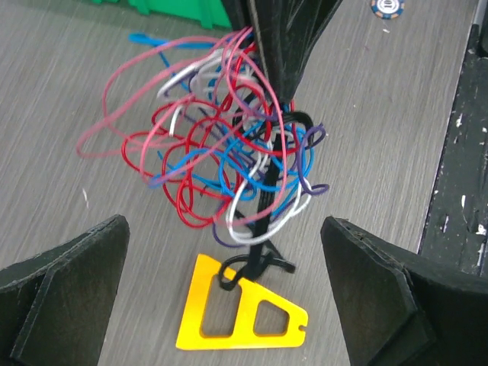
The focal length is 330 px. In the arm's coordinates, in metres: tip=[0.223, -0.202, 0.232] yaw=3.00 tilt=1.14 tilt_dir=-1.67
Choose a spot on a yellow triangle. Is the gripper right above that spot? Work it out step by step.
Yellow triangle: at (244, 339)
Going straight down, the gripper lands at: (252, 252)
Gap right in the picture ≈ -0.009 m
Gap up in the picture ≈ -0.087 m
Picture right, in the arm's axes = (cos(yaw), sin(yaw)) = (cos(3.00), sin(3.00)) = (-0.990, 0.141)
Picture up, in the arm's axes = (-sin(yaw), cos(yaw)) = (-0.141, -0.990)
Move = gap right × picture right + gap up × picture up = -0.009 × (-0.990, 0.141) + (-0.087) × (-0.141, -0.990) = (0.021, 0.085) m
Target = tip + move = (0.223, -0.202) + (0.021, 0.085) = (0.244, -0.117) m
Distance to move = √(0.021² + 0.085²) = 0.088 m
Lined up (within 0.02 m)? 0.088 ≥ 0.02, so no
